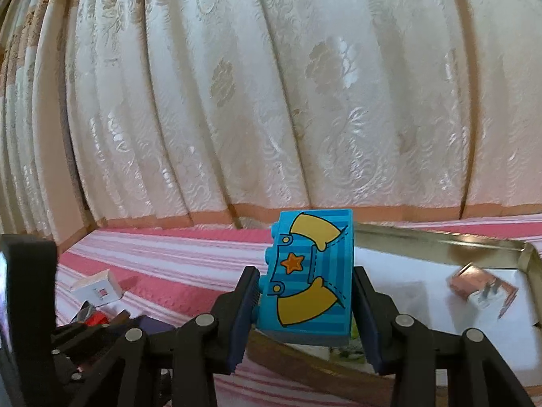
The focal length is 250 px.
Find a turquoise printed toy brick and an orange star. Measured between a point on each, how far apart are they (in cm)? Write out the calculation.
Turquoise printed toy brick: pixel (305, 301), depth ≈ 9.6 cm
Orange star: pixel (294, 262), depth ≈ 10.8 cm
Offset across the image ≈ 1.4 cm
Depth offset = 10.8 − 9.6 = 1.2 cm
Total distance = √(offset across the image² + depth offset²) = √(1.4² + 1.2²) = 1.8 cm
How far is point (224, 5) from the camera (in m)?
0.276
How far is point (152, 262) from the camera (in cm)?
36.0
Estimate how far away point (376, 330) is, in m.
0.072
